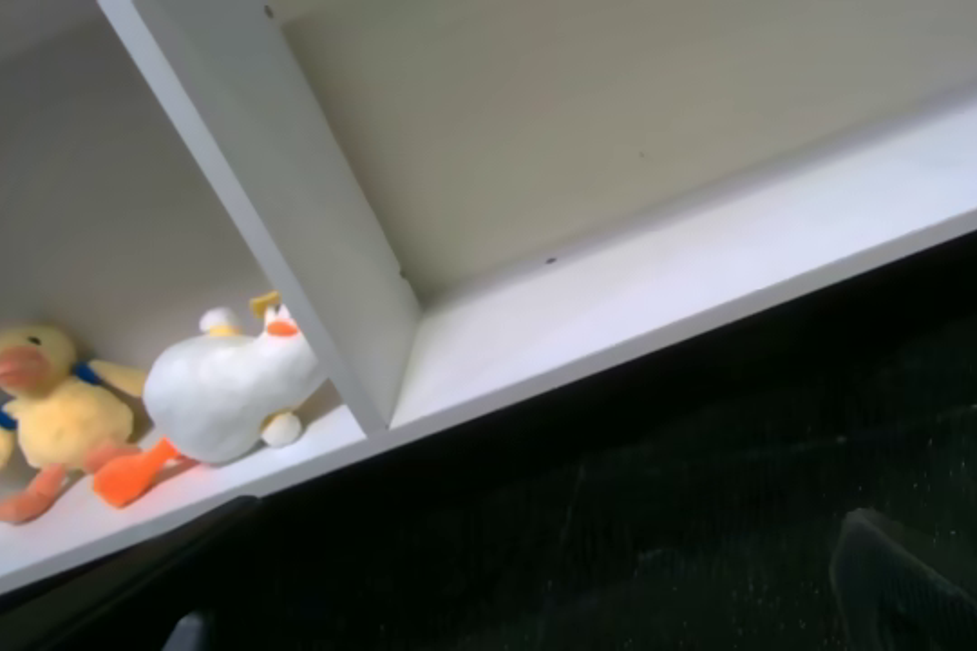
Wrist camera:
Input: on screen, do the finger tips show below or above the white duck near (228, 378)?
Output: Below.
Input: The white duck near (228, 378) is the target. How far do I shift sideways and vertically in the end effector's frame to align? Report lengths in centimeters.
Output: Left: 19.1 cm, down: 11.1 cm.
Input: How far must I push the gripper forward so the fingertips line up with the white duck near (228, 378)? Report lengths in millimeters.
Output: Approximately 209 mm.
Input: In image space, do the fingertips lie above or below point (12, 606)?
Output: Above.
